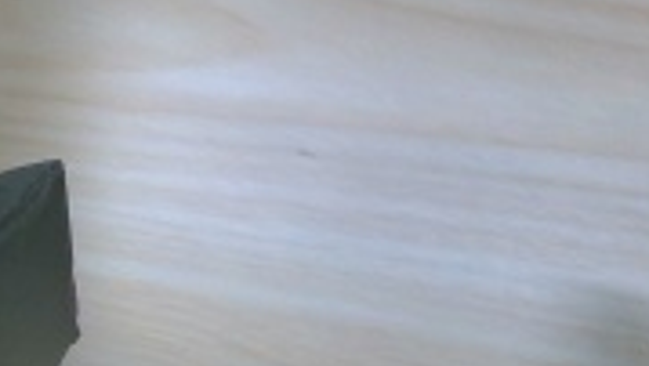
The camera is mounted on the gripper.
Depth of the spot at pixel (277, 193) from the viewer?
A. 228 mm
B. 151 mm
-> B
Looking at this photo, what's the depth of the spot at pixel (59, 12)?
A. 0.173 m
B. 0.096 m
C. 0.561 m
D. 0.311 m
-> A
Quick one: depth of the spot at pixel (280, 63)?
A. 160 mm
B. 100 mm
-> A
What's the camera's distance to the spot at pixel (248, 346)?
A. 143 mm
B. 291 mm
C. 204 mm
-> A
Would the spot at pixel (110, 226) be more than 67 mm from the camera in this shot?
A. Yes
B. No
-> A
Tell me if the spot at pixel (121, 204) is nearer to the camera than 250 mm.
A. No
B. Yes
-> B
